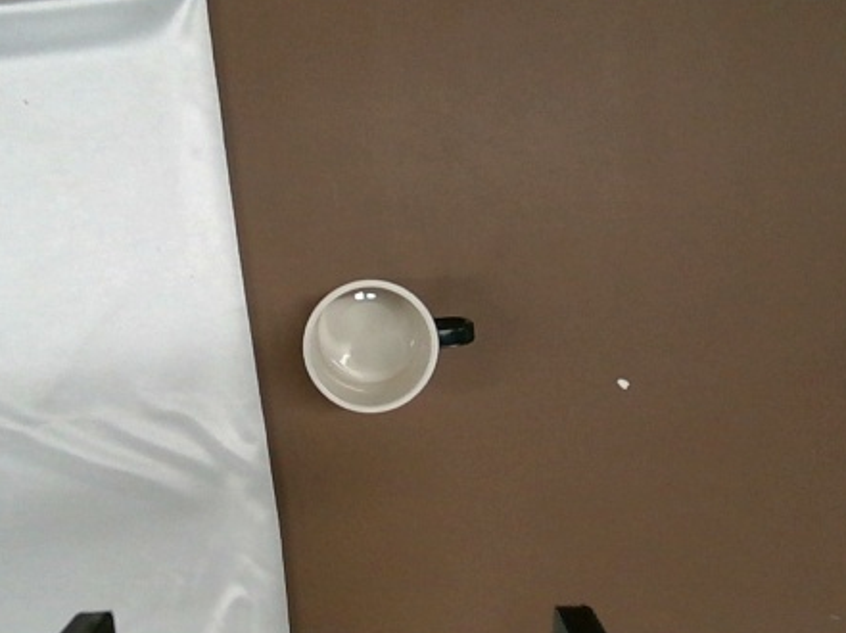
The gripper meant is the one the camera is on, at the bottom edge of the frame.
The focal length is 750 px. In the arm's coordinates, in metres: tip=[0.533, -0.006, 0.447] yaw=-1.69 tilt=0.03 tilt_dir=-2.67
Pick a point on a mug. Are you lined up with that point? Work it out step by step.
Mug: at (373, 346)
Spot straight below the gripper: (359, 347)
Offset right in the image ≈ 0.011 m
Offset up in the image ≈ 0.000 m
Image right, in the arm's axes = (cos(yaw), sin(yaw)) = (cos(-1.69), sin(-1.69)) = (-0.119, -0.993)
Image up, in the arm's axes = (-sin(yaw), cos(yaw)) = (0.993, -0.119)
Move = offset right × image right + offset up × image up = 0.011 × (-0.119, -0.993) + 0.000 × (0.993, -0.119) = (-0.001, -0.011) m
New position = tip + move = (0.533, -0.006) + (-0.001, -0.011) = (0.532, -0.017) m
Length of the move = √((-0.001)² + (-0.011)²) = 0.011 m
Lined up (within 0.02 m)? 0.011 < 0.02, so yes
